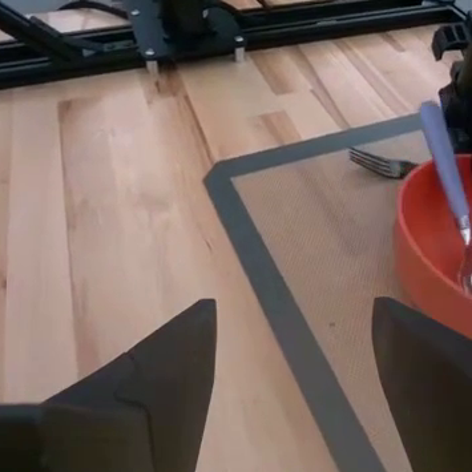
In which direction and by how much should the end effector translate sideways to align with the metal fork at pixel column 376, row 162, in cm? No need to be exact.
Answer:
10 centimetres to the right
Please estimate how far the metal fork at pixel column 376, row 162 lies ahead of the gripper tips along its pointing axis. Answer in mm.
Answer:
Roughly 314 millimetres
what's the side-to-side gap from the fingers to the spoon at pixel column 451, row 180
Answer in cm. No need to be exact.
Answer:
12 centimetres to the right
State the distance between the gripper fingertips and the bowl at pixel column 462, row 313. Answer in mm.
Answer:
Roughly 169 millimetres
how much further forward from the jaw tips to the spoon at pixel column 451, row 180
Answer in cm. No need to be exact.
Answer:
Roughly 19 centimetres
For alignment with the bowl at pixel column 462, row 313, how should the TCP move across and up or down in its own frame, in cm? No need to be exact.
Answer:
10 centimetres to the right, 7 centimetres down
